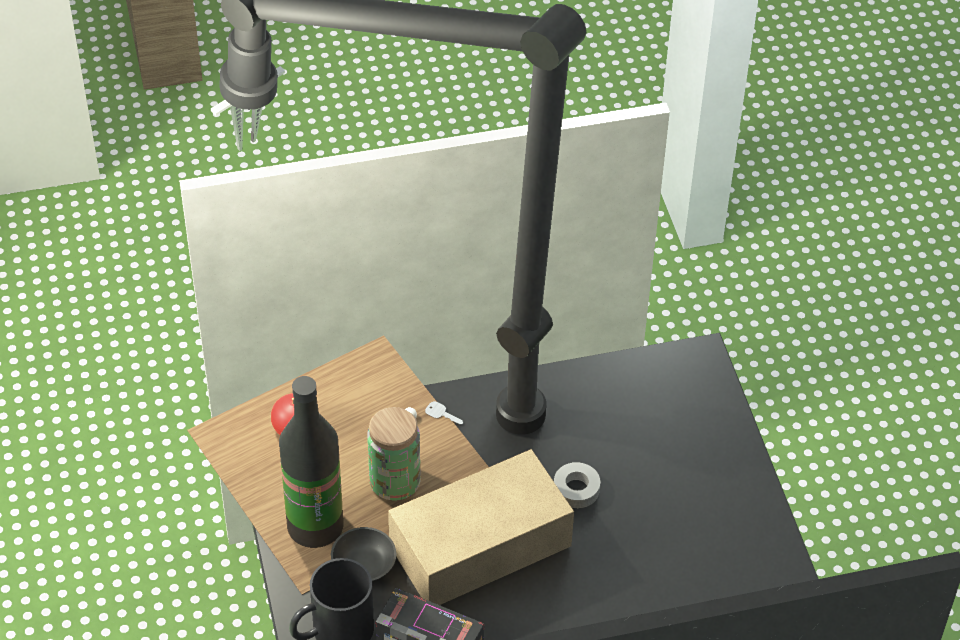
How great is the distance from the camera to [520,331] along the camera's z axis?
2855 millimetres

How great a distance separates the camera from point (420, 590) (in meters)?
2.829

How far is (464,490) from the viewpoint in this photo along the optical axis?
9.351 feet

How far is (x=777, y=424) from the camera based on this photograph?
4009mm

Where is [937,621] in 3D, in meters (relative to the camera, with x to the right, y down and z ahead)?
(0.515, 0.340, 2.442)

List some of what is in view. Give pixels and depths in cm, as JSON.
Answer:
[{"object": "jar", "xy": [394, 453], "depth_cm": 285.3}, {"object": "box", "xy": [481, 528], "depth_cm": 281.2}]

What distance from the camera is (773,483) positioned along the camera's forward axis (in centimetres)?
296.7

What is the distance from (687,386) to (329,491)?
0.573m

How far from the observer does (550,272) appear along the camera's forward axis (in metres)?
3.462

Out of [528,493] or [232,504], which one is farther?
[232,504]

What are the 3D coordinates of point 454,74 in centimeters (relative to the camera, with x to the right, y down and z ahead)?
(-5.4, -52.1, 459.9)

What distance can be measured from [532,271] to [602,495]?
1.204 ft

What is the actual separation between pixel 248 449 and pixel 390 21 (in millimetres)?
699

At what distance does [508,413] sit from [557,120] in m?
0.572

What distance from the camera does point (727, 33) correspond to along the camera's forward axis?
385.3 cm

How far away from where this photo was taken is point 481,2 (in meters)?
4.746

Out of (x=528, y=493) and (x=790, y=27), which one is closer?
(x=528, y=493)

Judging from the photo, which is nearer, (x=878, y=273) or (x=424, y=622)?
(x=424, y=622)
